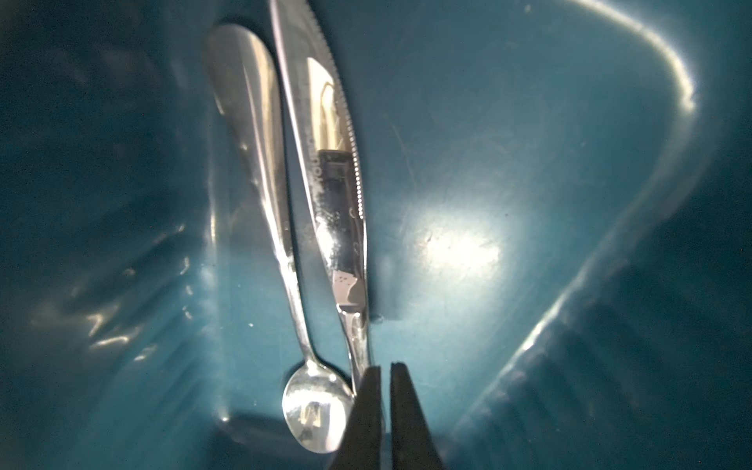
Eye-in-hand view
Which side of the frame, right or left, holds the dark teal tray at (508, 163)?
right
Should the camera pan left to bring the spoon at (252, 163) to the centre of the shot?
yes
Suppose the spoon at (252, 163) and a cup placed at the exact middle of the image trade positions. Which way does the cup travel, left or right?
left
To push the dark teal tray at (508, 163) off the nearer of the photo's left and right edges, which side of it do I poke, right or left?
left
